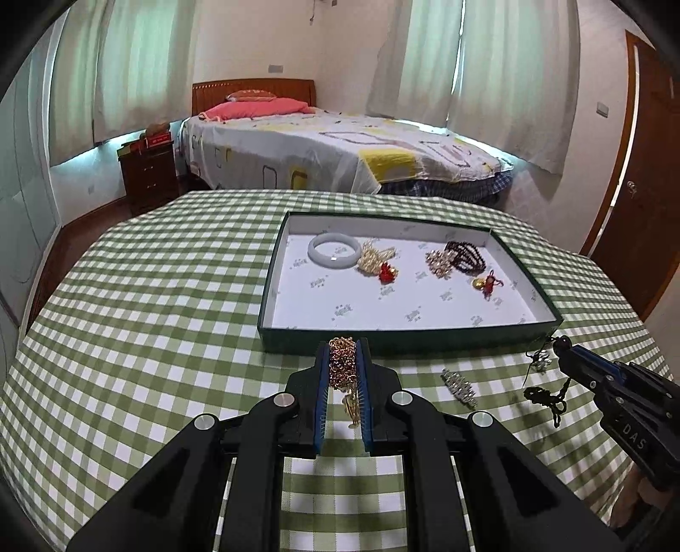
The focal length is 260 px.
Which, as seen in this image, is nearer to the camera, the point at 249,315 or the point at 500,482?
the point at 500,482

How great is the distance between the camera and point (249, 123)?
1207mm

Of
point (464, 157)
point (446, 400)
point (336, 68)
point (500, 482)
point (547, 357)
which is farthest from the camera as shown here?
point (336, 68)

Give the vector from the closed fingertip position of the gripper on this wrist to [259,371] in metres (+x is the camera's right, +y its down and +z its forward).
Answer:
(-0.069, 0.037, 0.068)

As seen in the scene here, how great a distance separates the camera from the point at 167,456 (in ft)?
0.146

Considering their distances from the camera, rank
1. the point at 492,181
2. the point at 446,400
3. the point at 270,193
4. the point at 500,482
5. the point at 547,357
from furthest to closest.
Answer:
the point at 492,181, the point at 270,193, the point at 547,357, the point at 446,400, the point at 500,482

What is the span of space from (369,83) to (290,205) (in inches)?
88.63

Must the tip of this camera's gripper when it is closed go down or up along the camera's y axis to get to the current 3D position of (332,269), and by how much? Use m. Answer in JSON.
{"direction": "up", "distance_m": 0.053}

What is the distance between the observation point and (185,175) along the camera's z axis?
183.5cm

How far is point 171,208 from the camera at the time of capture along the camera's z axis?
45.7 cm

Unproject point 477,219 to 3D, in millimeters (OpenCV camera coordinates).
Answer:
(309, -150, 535)

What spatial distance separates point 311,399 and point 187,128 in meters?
2.220

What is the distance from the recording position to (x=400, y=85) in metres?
1.578

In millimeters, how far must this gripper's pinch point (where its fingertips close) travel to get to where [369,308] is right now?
138

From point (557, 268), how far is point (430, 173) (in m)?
0.525

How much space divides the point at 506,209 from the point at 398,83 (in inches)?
50.92

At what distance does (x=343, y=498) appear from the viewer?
0.419 feet

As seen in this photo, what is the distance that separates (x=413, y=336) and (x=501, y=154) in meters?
1.820

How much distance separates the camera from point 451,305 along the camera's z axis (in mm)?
281

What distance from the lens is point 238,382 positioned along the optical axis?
0.188 m

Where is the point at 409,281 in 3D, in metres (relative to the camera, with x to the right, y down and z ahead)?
(0.078, -0.003, 0.306)

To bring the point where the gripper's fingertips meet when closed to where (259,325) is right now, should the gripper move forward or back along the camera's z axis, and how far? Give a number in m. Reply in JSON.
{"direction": "forward", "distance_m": 0.060}

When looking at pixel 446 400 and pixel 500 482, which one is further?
pixel 446 400

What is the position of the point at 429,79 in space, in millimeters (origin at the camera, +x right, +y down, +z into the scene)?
(633, -1513, 1400)

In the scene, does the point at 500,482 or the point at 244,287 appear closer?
the point at 500,482

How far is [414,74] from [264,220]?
1948 millimetres

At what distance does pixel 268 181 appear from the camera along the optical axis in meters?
0.857
